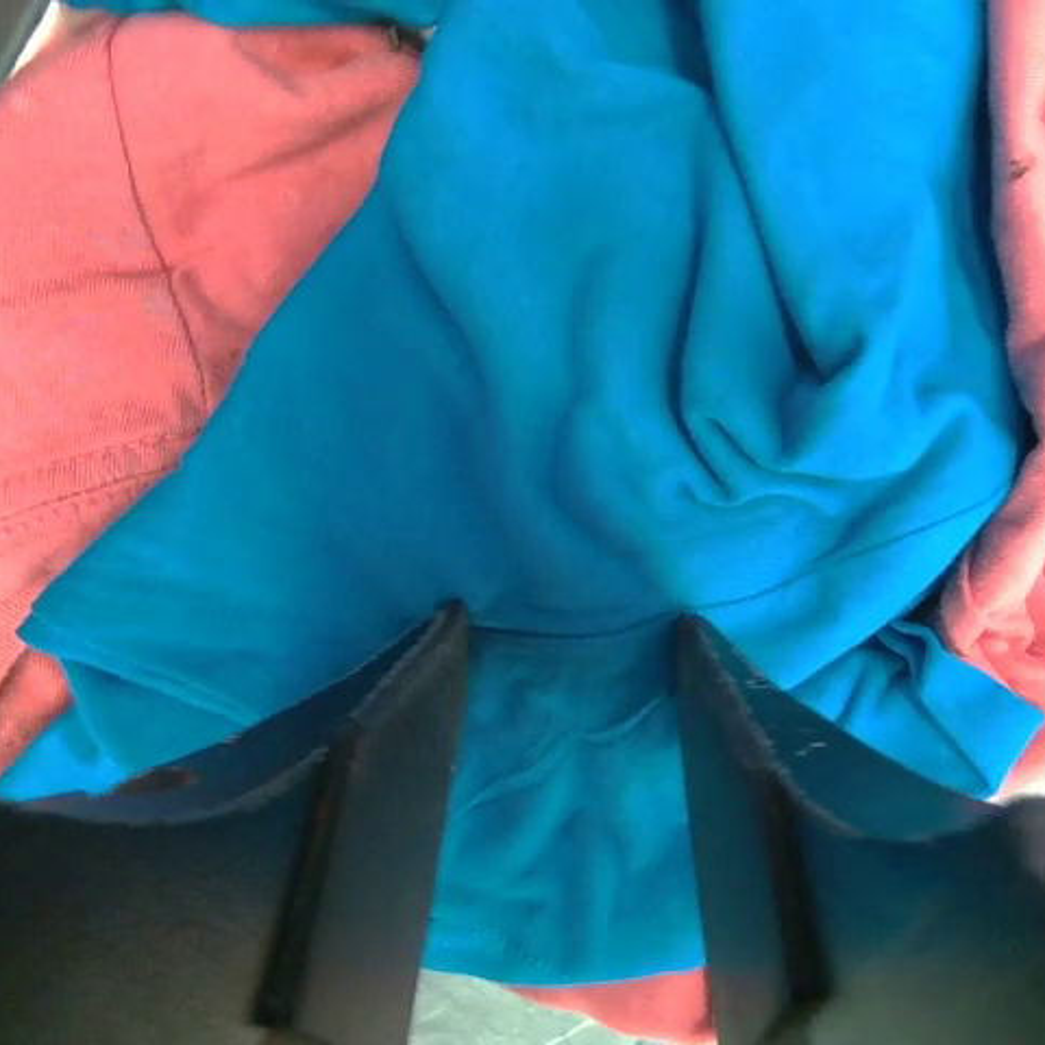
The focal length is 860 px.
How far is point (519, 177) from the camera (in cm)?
13.4
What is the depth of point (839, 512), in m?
0.151
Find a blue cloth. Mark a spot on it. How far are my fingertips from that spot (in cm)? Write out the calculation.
Where the fingertips would meet: pixel (570, 629), depth ~ 14.9 cm
Blue cloth: pixel (643, 349), depth ~ 13.6 cm
Forward = object depth - fingertip depth = 13.6 - 14.9 = -1.3 cm
Right of the fingertips ~ 1.2 cm
Down from the fingertips ~ -4.6 cm
Straight-line distance = sqrt(forward**2 + right**2 + down**2) = sqrt((-1.3)**2 + 1.2**2 + (-4.6)**2) = 4.9 cm
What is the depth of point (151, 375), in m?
0.142
